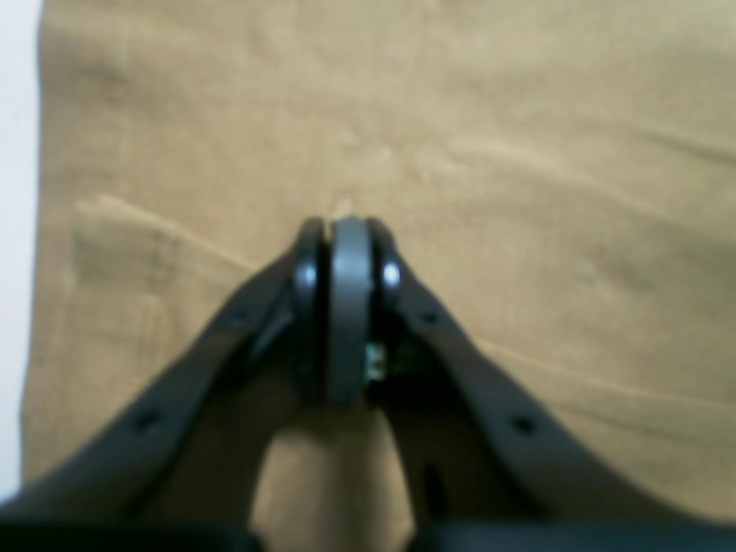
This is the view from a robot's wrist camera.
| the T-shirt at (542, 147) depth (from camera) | 14cm |
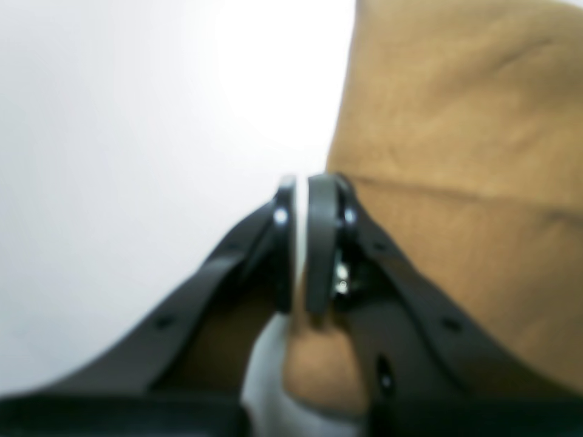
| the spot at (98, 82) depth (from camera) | 14cm |
